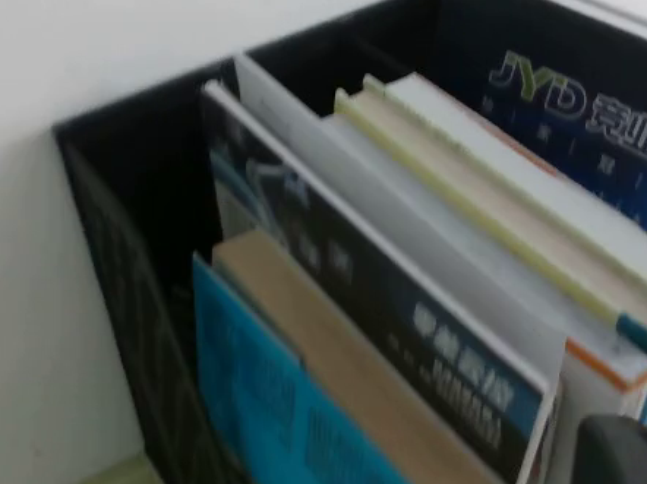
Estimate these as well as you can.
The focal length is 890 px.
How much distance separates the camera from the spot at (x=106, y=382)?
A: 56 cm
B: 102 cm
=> A: 56 cm
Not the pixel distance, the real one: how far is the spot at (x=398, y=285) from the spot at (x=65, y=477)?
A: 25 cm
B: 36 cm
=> B: 36 cm
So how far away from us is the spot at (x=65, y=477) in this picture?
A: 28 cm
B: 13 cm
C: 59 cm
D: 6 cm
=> C: 59 cm
